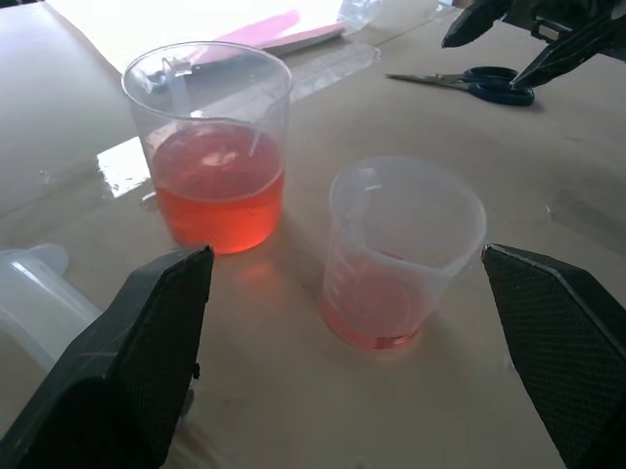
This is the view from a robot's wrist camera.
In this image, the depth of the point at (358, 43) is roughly 50 cm.
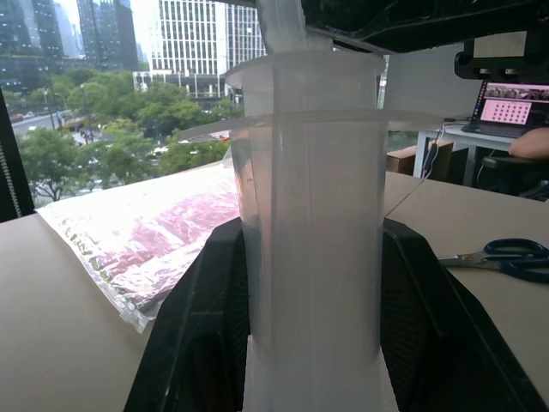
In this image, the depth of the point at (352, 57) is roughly 7 cm.
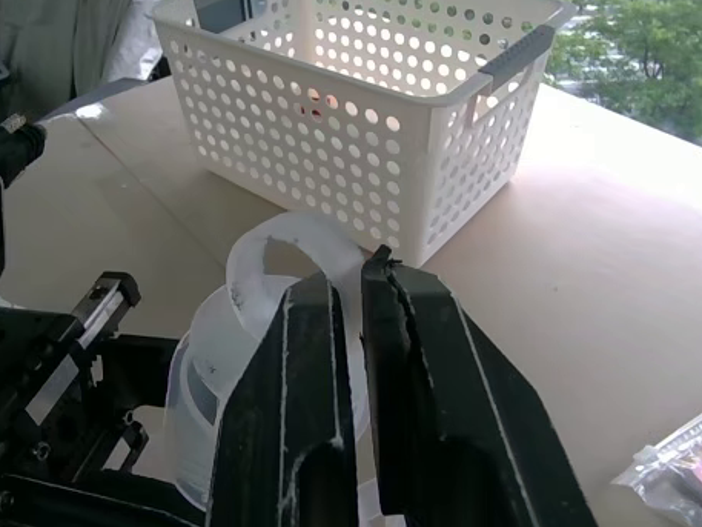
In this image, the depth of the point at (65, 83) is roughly 94 cm.
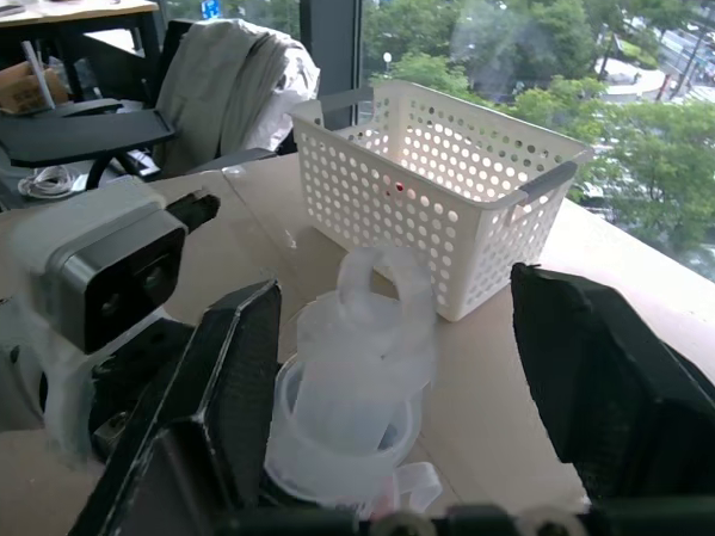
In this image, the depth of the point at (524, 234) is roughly 43 cm.
